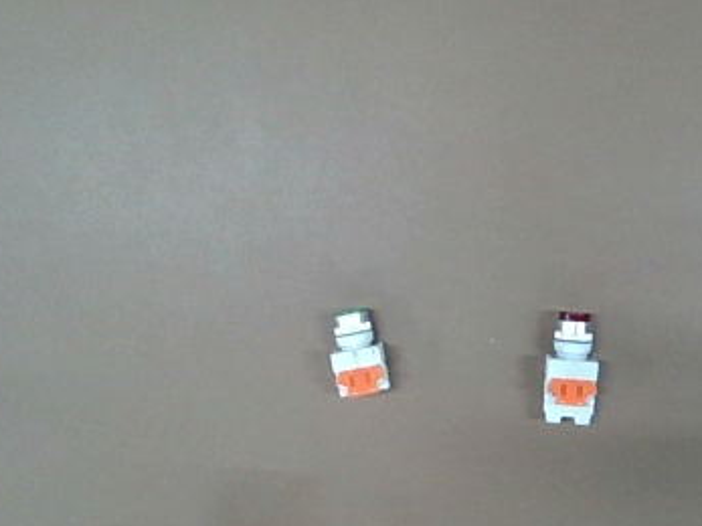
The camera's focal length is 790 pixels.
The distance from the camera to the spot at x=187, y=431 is 62.6 cm.
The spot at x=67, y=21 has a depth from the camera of 63.2 cm.
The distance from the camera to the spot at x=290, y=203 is 61.2 cm.
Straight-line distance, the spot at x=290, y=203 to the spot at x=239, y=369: 13.3 cm.
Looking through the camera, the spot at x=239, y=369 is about 61.9 cm away.
